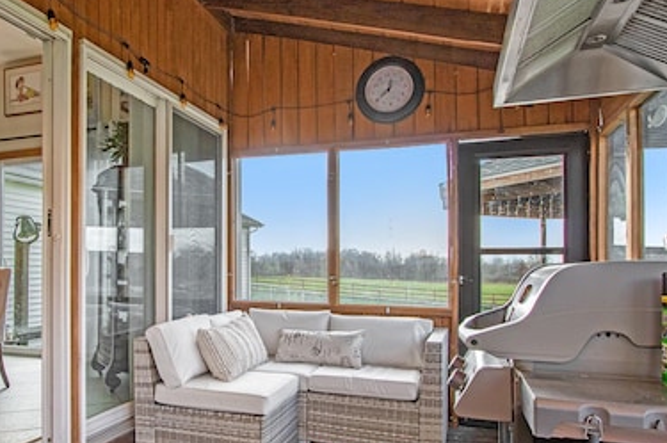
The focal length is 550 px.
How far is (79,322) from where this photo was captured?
8.74 ft

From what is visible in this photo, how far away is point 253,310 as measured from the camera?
14.2 feet

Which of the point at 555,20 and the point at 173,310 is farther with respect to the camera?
the point at 173,310

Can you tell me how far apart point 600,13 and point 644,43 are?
287 millimetres

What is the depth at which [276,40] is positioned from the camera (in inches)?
187

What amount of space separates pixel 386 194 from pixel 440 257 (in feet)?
2.11

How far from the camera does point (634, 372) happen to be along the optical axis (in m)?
1.62

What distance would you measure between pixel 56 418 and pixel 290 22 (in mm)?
3478

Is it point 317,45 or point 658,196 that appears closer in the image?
point 658,196

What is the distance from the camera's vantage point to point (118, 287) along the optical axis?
3.19 m

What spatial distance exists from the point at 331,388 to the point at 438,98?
7.71 feet

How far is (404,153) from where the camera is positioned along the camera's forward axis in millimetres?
4504

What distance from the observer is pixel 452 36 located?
149 inches

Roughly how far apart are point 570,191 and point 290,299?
222 centimetres

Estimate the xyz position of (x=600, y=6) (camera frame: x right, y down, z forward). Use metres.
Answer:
(0.73, -0.60, 1.74)

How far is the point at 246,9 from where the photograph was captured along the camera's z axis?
4234 millimetres

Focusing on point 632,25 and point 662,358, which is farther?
point 632,25

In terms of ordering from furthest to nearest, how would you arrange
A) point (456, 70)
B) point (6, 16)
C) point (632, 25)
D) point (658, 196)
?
point (456, 70), point (658, 196), point (6, 16), point (632, 25)

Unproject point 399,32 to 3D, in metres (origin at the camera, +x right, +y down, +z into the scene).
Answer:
(0.42, -1.29, 4.02)

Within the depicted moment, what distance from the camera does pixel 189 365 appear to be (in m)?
3.18

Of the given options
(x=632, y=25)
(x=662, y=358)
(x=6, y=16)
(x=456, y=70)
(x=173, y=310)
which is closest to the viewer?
(x=662, y=358)

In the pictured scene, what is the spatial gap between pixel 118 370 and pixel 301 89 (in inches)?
107

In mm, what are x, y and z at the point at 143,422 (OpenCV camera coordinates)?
(-1140, 1202, 3043)
